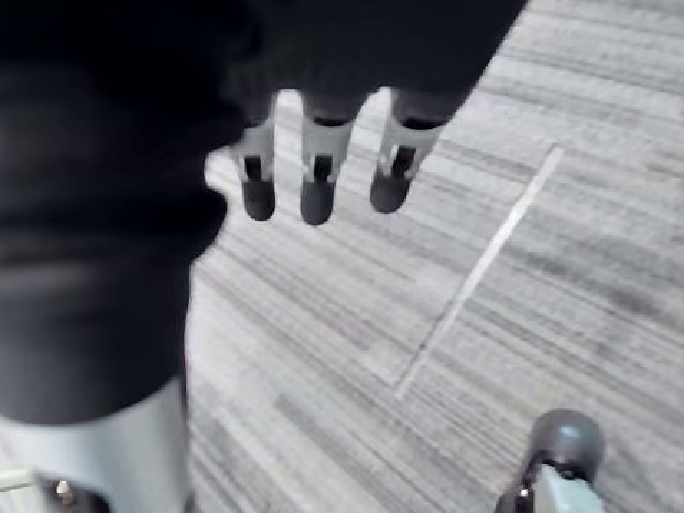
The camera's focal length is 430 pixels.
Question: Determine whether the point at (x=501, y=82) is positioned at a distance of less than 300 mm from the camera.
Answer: No.

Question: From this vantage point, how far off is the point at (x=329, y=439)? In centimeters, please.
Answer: About 52.1 cm.

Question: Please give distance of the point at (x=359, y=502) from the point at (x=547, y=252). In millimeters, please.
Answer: About 341 mm.

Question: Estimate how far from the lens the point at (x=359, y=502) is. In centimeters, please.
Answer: About 48.9 cm.

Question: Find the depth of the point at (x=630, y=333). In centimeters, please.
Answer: About 41.0 cm.

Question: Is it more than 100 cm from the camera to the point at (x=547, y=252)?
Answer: No.

